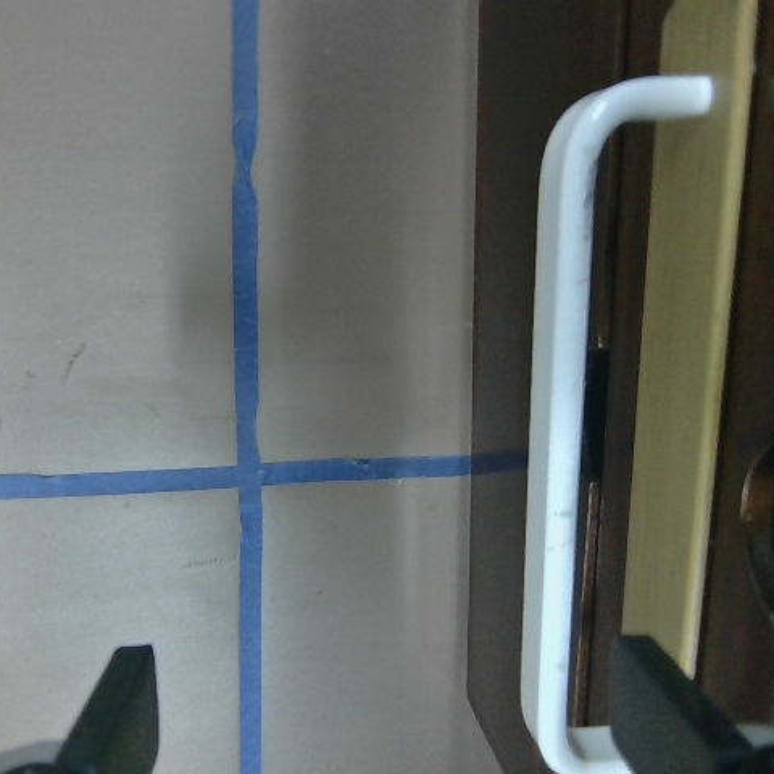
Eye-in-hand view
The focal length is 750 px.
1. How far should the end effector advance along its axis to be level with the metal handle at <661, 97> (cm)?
1.1 centimetres
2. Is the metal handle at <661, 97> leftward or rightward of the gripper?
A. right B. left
A
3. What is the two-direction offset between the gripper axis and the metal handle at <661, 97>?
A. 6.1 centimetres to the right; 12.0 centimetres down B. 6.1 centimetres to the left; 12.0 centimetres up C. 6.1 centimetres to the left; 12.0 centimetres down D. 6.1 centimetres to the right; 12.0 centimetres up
D
